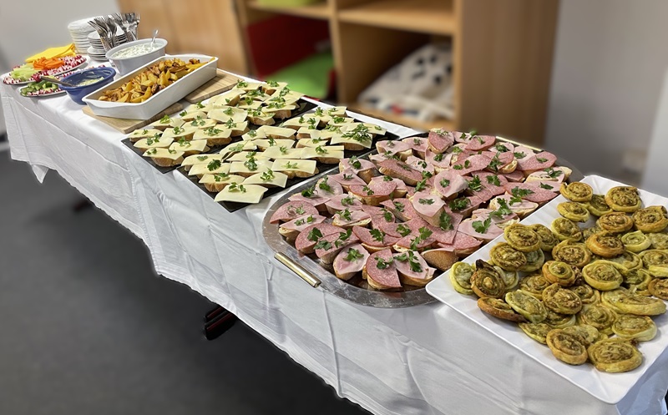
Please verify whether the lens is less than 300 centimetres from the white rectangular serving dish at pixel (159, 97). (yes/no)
yes

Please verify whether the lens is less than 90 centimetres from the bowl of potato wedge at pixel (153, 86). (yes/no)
no

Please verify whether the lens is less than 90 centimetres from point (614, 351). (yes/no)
no

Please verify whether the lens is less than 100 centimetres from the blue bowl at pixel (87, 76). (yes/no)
no

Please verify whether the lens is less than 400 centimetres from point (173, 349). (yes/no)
yes

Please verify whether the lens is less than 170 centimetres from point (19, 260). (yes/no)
no

